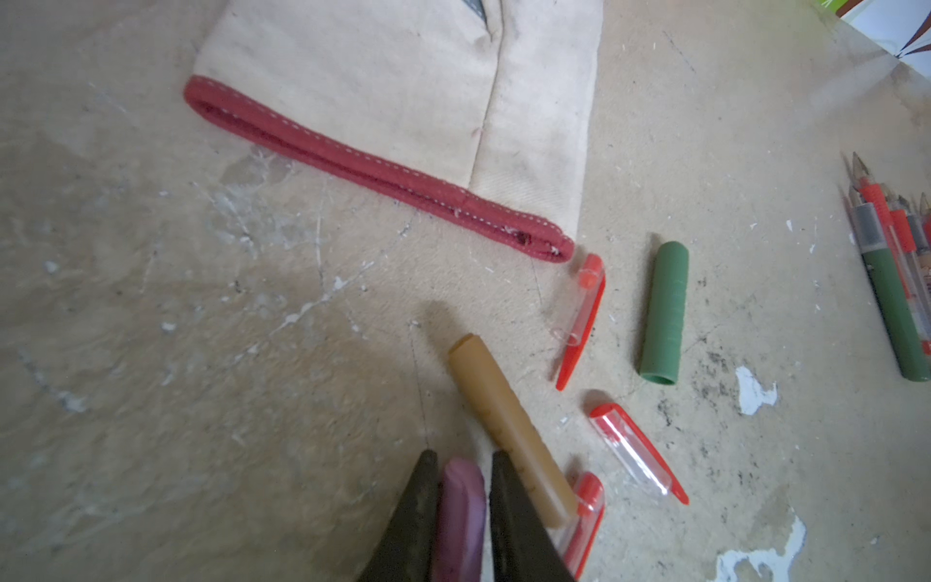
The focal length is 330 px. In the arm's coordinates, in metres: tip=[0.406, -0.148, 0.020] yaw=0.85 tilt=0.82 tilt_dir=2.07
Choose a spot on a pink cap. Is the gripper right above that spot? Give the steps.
Pink cap: pixel (461, 515)
Spot straight below the gripper: (463, 472)
Gap right in the picture ~ -0.005 m
Gap up in the picture ~ -0.007 m
Picture right, in the arm's axes = (cos(yaw), sin(yaw)) = (cos(0.85), sin(0.85)) = (0.660, 0.751)
Picture up, in the arm's axes = (-sin(yaw), cos(yaw)) = (-0.751, 0.660)
Move = gap right * picture right + gap up * picture up = -0.005 * (0.660, 0.751) + (-0.007) * (-0.751, 0.660) = (0.002, -0.008) m
Goal = tip + move = (0.406, -0.148) + (0.002, -0.008) = (0.408, -0.156) m
Distance to move = sqrt(0.002**2 + (-0.008)**2) = 0.008 m
Lined up (within 0.02 m)? 0.008 < 0.02, so yes
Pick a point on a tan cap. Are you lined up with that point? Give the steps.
Tan cap: pixel (507, 428)
Spot straight below the gripper: (463, 472)
Gap right in the picture ~ 0.011 m
Gap up in the picture ~ 0.012 m
Picture right, in the arm's axes = (cos(yaw), sin(yaw)) = (cos(0.85), sin(0.85)) = (0.660, 0.751)
Picture up, in the arm's axes = (-sin(yaw), cos(yaw)) = (-0.751, 0.660)
Move = gap right * picture right + gap up * picture up = 0.011 * (0.660, 0.751) + 0.012 * (-0.751, 0.660) = (-0.002, 0.016) m
Goal = tip + move = (0.406, -0.148) + (-0.002, 0.016) = (0.404, -0.132) m
Distance to move = sqrt((-0.002)**2 + 0.016**2) = 0.016 m
Lined up (within 0.02 m)? 0.016 < 0.02, so yes
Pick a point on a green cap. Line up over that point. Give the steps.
Green cap: pixel (665, 311)
Spot straight below the gripper: (463, 472)
Gap right in the picture ~ 0.085 m
Gap up in the picture ~ 0.050 m
Picture right, in the arm's axes = (cos(yaw), sin(yaw)) = (cos(0.85), sin(0.85)) = (0.660, 0.751)
Picture up, in the arm's axes = (-sin(yaw), cos(yaw)) = (-0.751, 0.660)
Move = gap right * picture right + gap up * picture up = 0.085 * (0.660, 0.751) + 0.050 * (-0.751, 0.660) = (0.019, 0.097) m
Goal = tip + move = (0.406, -0.148) + (0.019, 0.097) = (0.425, -0.051) m
Distance to move = sqrt(0.019**2 + 0.097**2) = 0.099 m
Lined up before the move (within 0.02 m)? 0.099 >= 0.02, so no
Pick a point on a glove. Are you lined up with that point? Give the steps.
Glove: pixel (403, 100)
Spot straight below the gripper: (463, 472)
Gap right in the picture ~ -0.024 m
Gap up in the picture ~ 0.111 m
Picture right, in the arm's axes = (cos(yaw), sin(yaw)) = (cos(0.85), sin(0.85)) = (0.660, 0.751)
Picture up, in the arm's axes = (-sin(yaw), cos(yaw)) = (-0.751, 0.660)
Move = gap right * picture right + gap up * picture up = -0.024 * (0.660, 0.751) + 0.111 * (-0.751, 0.660) = (-0.099, 0.055) m
Goal = tip + move = (0.406, -0.148) + (-0.099, 0.055) = (0.307, -0.093) m
Distance to move = sqrt((-0.099)**2 + 0.055**2) = 0.113 m
Lined up (within 0.02 m)? 0.113 >= 0.02, so no
